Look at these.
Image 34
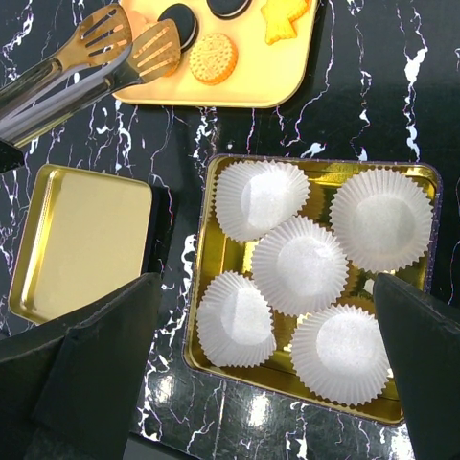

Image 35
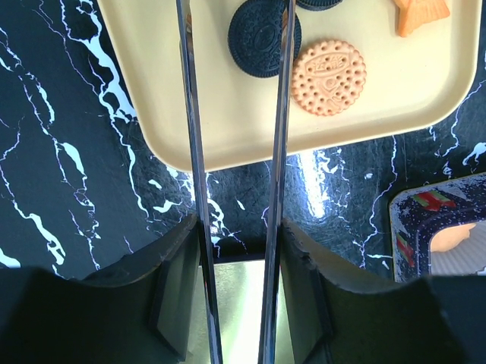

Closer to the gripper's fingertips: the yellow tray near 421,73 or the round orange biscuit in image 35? the round orange biscuit
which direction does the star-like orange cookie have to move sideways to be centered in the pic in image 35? left
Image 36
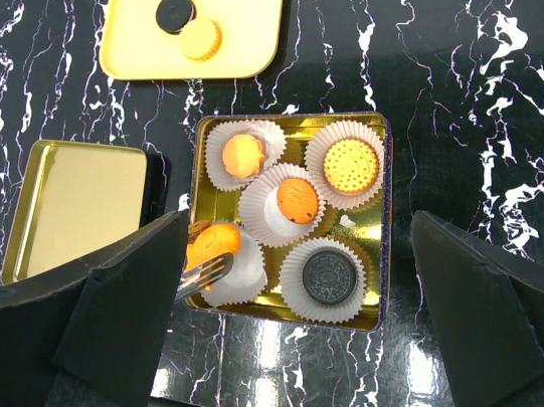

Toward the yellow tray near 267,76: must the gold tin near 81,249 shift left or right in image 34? right
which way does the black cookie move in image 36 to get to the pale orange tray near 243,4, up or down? up
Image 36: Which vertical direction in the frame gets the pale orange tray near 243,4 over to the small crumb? down
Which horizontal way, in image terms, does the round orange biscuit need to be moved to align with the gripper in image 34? right
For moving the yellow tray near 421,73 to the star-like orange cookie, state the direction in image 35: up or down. up
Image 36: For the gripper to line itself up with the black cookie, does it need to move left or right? right
